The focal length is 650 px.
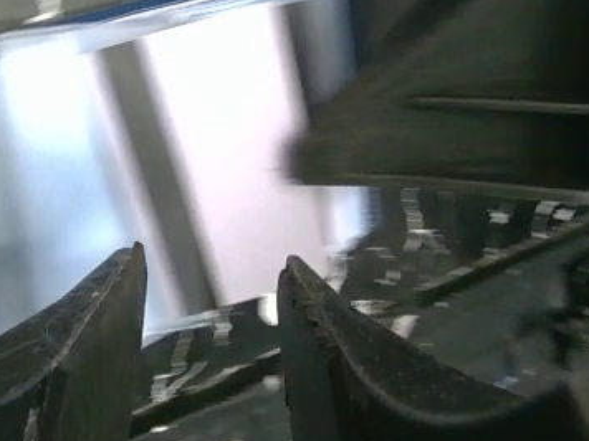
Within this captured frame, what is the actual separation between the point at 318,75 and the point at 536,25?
0.07 m

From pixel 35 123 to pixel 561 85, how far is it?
0.13m

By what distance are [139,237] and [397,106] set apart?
0.08 meters

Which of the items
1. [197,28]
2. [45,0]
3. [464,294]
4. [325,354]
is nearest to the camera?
[325,354]

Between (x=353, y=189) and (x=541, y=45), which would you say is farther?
(x=353, y=189)

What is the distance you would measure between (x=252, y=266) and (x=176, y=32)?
79 millimetres

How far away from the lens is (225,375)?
239 millimetres

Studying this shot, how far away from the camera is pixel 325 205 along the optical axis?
8.88 inches

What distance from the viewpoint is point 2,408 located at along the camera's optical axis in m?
0.06

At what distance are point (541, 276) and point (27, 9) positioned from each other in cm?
29.5

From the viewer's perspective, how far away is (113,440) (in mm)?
108

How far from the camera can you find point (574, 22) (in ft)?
0.53

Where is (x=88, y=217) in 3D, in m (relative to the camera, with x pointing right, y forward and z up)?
(-0.056, 0.170, 0.001)

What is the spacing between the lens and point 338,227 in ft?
0.76

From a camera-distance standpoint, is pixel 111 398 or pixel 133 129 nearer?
pixel 111 398

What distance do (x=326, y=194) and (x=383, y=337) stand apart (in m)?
0.13

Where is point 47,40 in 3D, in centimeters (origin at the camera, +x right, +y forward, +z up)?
(-6.4, 15.9, 4.7)

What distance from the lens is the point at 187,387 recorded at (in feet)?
0.75

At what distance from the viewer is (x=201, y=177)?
0.618ft

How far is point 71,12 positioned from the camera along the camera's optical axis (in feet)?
0.55

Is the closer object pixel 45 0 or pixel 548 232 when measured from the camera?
pixel 45 0

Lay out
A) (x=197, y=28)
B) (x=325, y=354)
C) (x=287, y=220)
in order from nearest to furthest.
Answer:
(x=325, y=354) < (x=197, y=28) < (x=287, y=220)

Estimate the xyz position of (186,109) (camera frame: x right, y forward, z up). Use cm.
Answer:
(-3.1, 18.4, 3.2)
